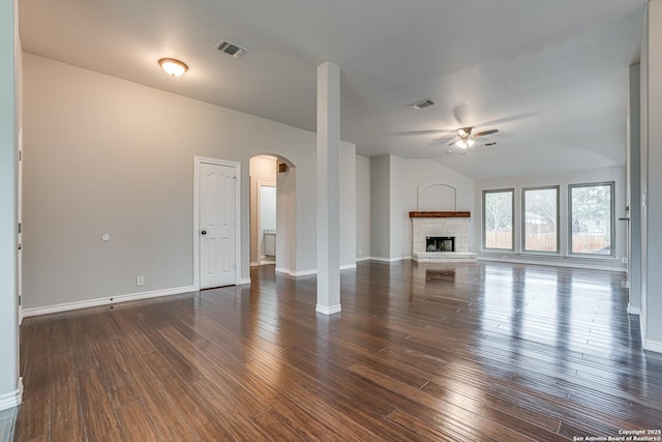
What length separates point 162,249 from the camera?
178 inches

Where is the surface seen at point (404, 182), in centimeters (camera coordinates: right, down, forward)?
(230, -119, 927)

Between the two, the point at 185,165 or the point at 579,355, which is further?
the point at 185,165

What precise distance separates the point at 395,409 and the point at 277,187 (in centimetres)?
553

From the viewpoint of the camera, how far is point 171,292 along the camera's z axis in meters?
4.61

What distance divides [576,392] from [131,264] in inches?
199

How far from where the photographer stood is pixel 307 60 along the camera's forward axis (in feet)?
12.1

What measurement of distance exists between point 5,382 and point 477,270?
7594 millimetres

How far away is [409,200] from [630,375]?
7.35 metres

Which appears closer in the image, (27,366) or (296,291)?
(27,366)

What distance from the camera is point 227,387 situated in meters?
2.06

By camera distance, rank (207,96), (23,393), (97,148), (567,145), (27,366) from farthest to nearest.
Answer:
(567,145) > (207,96) > (97,148) > (27,366) > (23,393)

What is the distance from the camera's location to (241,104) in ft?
16.5

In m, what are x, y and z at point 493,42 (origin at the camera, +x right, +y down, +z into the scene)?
(1.78, -1.95, 3.26)

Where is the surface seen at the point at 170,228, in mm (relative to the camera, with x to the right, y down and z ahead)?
(-2482, 112, 4598)

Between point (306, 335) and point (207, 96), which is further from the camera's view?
point (207, 96)

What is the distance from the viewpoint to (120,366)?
2.36m

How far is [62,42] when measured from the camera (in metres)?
3.32

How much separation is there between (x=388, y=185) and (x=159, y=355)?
23.8 ft

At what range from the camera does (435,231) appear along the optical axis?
9312 mm

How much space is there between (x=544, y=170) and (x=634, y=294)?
18.2ft

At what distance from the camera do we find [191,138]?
15.9 feet

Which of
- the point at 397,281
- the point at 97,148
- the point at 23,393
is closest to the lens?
the point at 23,393
